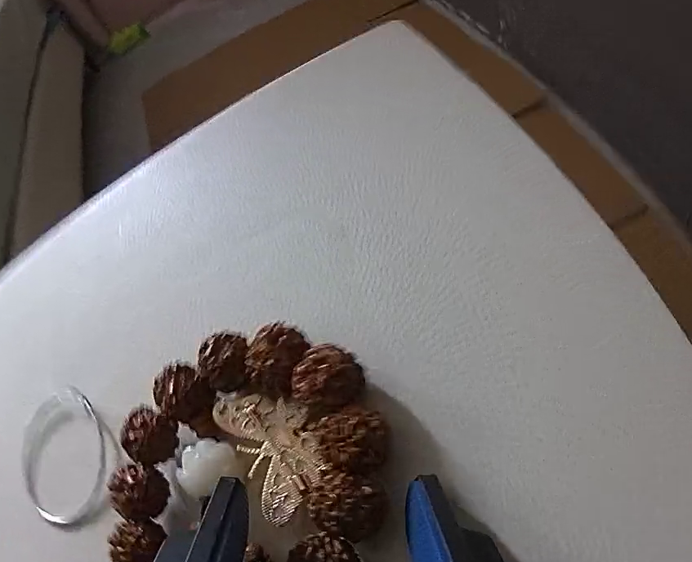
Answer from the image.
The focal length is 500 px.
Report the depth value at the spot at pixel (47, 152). about 78.1 centimetres
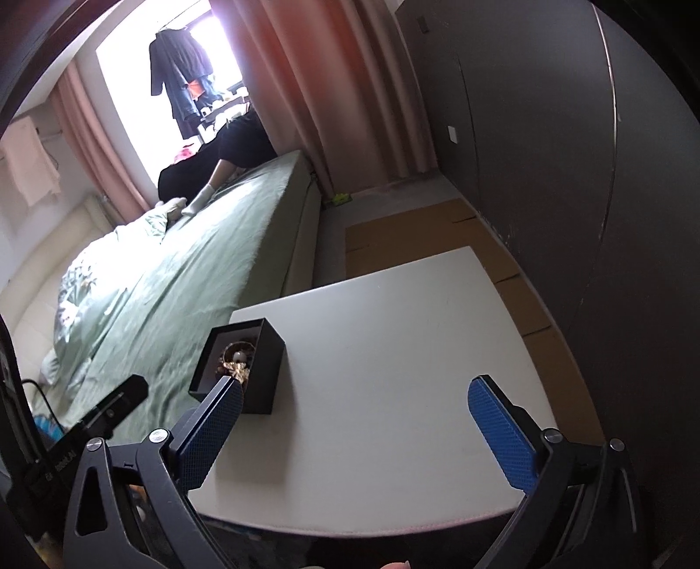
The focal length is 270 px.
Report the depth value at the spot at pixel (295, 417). about 29.6 centimetres
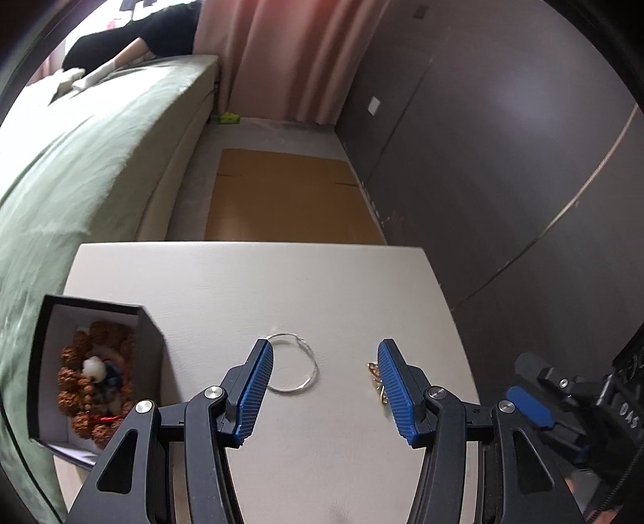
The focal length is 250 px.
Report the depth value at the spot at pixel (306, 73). about 103.0 centimetres
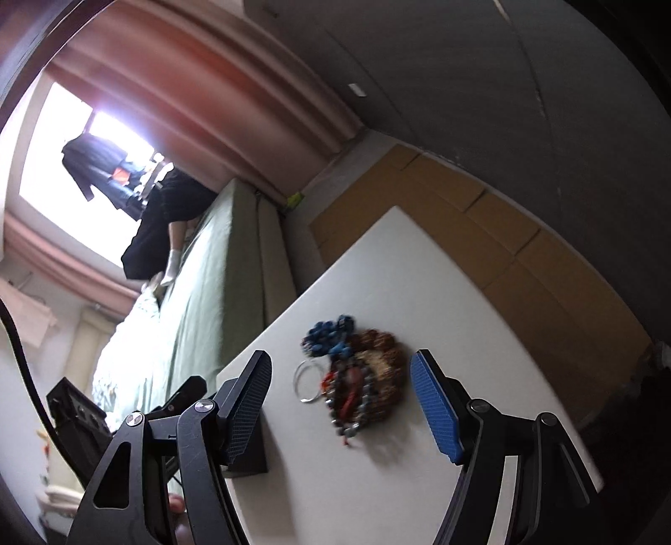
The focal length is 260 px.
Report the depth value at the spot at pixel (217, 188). about 142.3 centimetres
